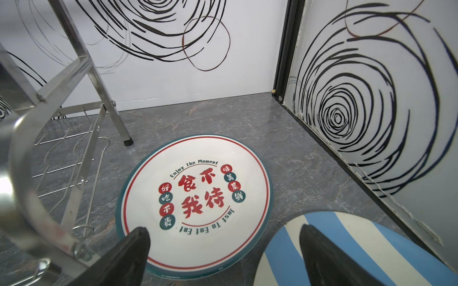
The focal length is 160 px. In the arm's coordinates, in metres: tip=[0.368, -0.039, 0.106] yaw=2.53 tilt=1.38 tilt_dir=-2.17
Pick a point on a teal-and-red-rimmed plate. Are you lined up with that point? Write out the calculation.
Teal-and-red-rimmed plate: at (196, 193)
Spot straight below the gripper: (227, 283)
Gap right in the image ≈ -0.041 m
Gap up in the image ≈ 0.093 m
Image right, in the arm's axes = (cos(yaw), sin(yaw)) = (cos(2.53), sin(2.53)) = (-0.819, 0.574)
Image up, in the arm's axes = (-sin(yaw), cos(yaw)) = (-0.574, -0.819)
Move = gap right × image right + gap up × image up = -0.041 × (-0.819, 0.574) + 0.093 × (-0.574, -0.819) = (-0.020, -0.100) m
Goal = tip + move = (0.368, -0.039) + (-0.020, -0.100) = (0.348, -0.139) m
Distance to move = √((-0.020)² + (-0.100)²) = 0.102 m
Lined up (within 0.02 m)? 0.102 ≥ 0.02, so no
